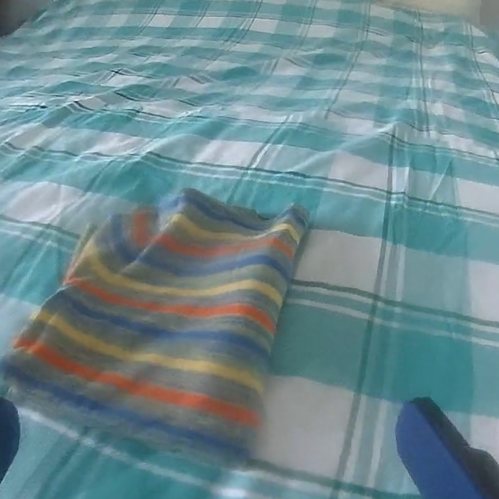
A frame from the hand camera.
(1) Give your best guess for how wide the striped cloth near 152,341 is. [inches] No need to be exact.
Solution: My estimate is 7in.
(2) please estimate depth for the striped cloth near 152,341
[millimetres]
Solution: 329mm, roughly.
